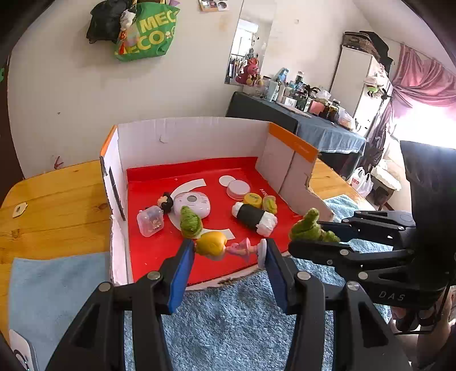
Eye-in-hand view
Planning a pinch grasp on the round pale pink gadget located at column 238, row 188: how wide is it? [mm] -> Roughly 34 millimetres.
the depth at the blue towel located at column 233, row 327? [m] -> Roughly 0.141 metres.
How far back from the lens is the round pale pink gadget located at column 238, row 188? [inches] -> Roughly 11.6 inches.
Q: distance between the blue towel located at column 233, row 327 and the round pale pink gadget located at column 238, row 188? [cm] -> Roughly 21.1 centimetres.
